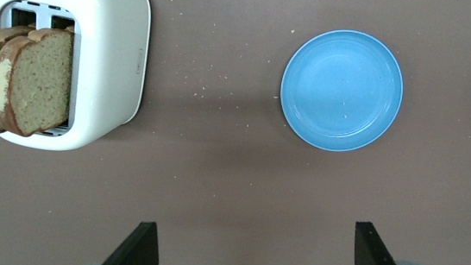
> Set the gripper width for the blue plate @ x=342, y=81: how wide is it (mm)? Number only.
198
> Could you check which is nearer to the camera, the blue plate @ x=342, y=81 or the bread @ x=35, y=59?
bread
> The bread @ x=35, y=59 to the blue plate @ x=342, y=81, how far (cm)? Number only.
41.0
